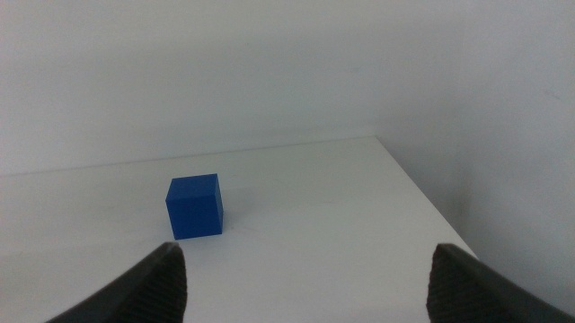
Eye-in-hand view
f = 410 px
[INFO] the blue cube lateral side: Left
